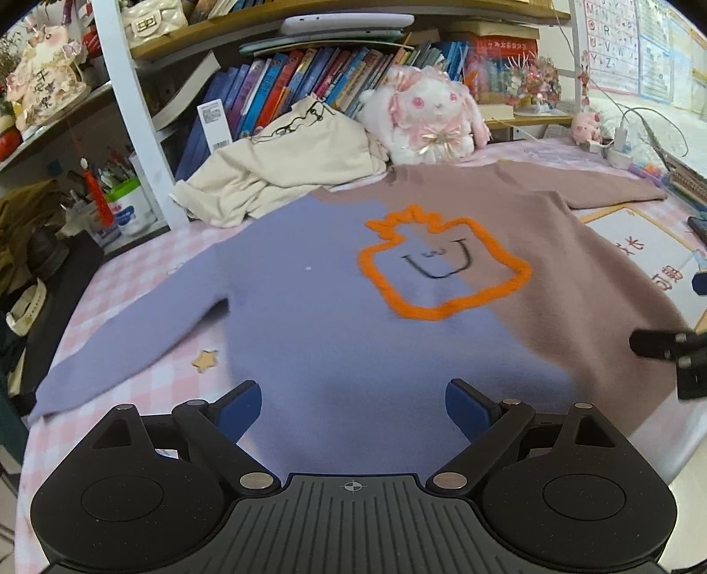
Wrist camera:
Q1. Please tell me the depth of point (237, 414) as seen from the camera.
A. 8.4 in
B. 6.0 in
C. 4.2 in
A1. C

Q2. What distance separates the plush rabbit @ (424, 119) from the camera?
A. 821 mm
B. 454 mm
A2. B

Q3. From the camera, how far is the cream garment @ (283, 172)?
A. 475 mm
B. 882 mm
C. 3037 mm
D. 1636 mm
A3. A

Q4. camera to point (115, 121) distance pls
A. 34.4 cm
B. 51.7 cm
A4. B

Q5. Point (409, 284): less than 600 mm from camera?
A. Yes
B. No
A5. A

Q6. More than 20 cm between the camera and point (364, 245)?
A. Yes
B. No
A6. A

